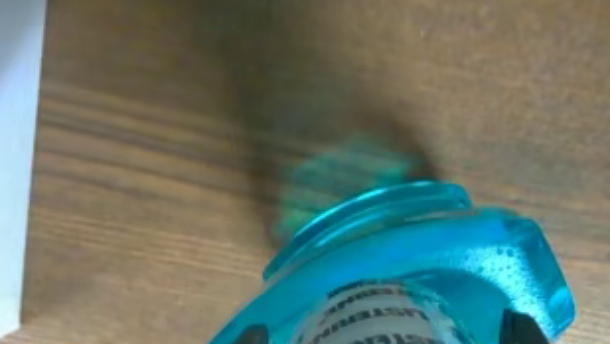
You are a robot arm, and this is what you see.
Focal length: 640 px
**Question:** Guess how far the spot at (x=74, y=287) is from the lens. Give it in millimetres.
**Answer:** The camera is 260 mm from the spot at (x=74, y=287).

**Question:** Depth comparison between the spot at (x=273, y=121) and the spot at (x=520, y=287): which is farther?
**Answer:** I think the spot at (x=273, y=121).

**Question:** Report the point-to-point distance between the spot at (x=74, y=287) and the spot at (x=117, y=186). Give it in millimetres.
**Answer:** About 42 mm apart.

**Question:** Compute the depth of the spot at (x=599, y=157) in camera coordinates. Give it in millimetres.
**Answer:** It's about 250 mm away.

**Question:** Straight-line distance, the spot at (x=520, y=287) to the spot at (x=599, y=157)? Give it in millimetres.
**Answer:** They're about 143 mm apart.

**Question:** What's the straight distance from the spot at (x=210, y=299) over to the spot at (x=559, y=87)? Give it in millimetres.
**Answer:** Best guess: 163 mm.

